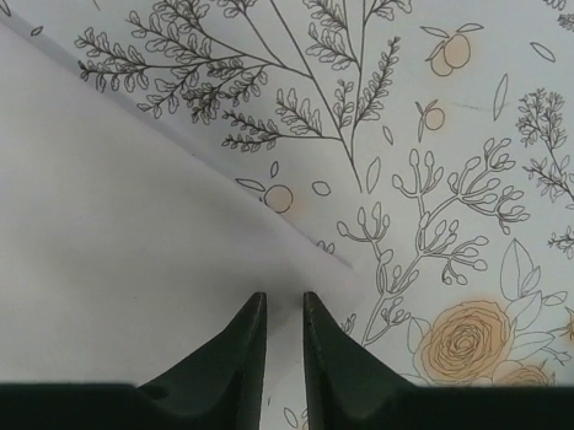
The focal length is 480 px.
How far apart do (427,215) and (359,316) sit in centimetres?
4.2

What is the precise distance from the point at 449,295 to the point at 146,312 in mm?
106

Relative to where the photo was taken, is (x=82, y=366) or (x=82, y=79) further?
(x=82, y=366)

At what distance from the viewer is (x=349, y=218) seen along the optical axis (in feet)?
0.514

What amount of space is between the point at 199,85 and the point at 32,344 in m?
0.095

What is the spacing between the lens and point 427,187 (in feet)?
0.521

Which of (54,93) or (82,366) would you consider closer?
(54,93)

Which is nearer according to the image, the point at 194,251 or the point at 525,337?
the point at 194,251

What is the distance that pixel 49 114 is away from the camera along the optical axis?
129 millimetres

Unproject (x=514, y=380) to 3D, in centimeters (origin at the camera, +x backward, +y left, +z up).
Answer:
(-19.6, -9.4, -6.9)

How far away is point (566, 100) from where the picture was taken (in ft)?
0.522

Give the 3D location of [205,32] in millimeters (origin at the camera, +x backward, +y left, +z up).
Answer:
(-131, 22, 49)

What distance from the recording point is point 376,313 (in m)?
0.171

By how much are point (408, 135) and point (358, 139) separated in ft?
0.054

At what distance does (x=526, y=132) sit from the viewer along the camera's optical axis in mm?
160

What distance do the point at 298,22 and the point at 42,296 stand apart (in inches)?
4.32

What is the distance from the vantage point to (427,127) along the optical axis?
152 mm

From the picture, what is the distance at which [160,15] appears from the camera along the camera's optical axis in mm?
127

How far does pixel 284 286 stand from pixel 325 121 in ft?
0.181

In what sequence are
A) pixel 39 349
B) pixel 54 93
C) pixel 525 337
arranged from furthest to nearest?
pixel 525 337, pixel 39 349, pixel 54 93

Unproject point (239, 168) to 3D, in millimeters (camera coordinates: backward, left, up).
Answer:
(-144, 14, 14)

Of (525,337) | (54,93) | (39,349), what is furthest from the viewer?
(525,337)

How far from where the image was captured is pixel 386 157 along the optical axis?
0.153m
